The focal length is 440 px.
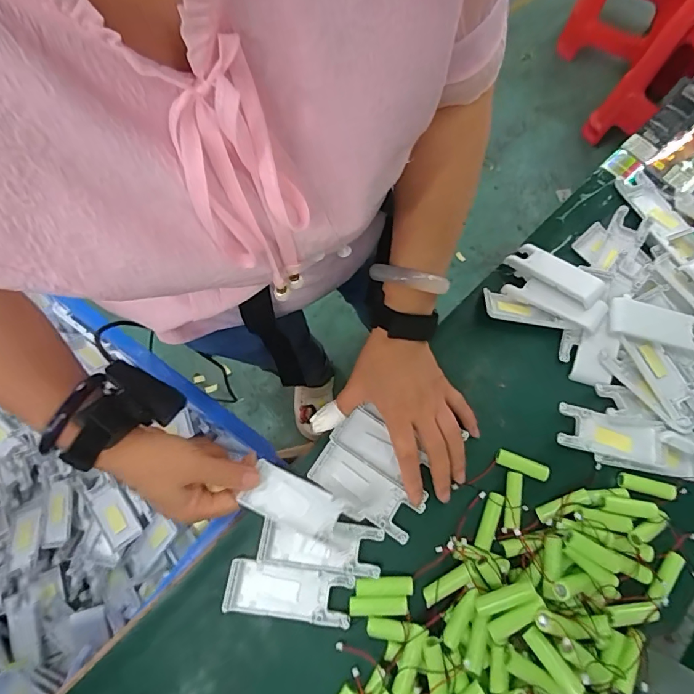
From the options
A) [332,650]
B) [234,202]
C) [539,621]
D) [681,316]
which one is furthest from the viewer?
[681,316]

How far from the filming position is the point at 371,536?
402mm

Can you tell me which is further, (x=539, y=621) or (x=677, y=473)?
(x=677, y=473)

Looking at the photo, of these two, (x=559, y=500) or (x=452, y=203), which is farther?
(x=559, y=500)

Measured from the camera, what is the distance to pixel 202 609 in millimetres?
402

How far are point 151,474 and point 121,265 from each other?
20.3cm

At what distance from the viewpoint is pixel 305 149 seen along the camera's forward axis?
0.767ft

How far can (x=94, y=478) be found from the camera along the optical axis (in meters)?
0.623

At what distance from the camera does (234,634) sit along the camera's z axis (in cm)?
39.6

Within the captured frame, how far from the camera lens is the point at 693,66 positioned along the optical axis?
1326 mm

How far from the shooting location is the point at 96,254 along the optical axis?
0.216 metres

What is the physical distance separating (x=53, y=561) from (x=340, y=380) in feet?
2.291

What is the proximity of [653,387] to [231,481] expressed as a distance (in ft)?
1.329

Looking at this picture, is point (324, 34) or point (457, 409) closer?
point (324, 34)

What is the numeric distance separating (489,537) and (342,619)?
143 mm

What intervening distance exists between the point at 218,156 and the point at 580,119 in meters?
1.760

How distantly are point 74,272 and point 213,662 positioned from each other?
342 mm

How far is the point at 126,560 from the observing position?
0.605m

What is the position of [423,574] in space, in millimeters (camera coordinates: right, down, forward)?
(69, 195, 394)

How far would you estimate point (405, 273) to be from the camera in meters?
0.375

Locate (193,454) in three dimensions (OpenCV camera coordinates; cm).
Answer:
(-12.4, 8.6, 38.3)

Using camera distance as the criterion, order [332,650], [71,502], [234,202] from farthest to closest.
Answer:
[71,502] > [332,650] > [234,202]

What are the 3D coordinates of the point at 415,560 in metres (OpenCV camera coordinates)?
(0.062, 0.185, 0.398)
